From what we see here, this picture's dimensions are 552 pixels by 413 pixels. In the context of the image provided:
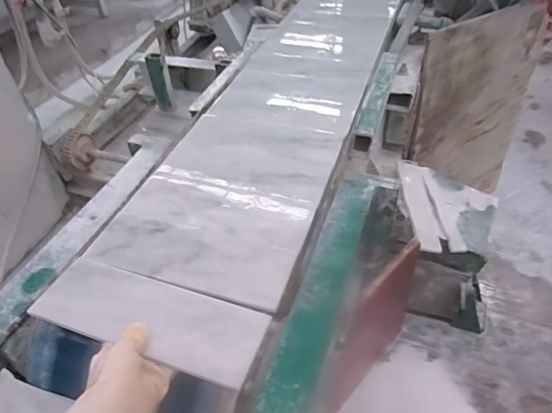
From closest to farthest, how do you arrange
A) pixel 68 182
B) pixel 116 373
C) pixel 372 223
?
pixel 116 373 → pixel 372 223 → pixel 68 182

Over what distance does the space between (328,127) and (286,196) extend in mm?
207

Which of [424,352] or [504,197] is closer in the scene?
[424,352]

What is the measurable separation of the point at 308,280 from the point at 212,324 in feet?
0.516

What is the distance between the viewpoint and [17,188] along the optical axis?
147.0 centimetres

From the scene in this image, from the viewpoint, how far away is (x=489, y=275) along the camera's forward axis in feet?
4.761

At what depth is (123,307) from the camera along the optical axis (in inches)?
21.99

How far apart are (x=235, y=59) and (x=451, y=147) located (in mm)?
776

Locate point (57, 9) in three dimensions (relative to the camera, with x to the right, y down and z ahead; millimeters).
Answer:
(-1085, -980, 2139)

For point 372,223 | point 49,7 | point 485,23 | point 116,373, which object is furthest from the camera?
point 49,7

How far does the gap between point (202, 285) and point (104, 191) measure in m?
0.313

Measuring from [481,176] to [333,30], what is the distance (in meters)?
0.826

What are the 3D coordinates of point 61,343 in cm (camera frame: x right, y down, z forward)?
(-28.9, 18.5, 58.3)

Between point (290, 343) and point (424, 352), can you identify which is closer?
point (290, 343)

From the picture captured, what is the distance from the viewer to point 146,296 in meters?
0.572

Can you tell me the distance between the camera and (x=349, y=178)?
801 mm

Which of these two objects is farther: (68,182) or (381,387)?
(68,182)

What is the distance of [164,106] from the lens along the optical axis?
1.560 m

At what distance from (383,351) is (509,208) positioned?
835mm

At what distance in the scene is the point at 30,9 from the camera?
214.7cm

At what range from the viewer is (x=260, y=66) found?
3.435 ft

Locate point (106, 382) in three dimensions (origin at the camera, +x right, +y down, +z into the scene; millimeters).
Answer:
(-166, 173, 423)

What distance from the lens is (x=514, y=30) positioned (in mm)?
1256
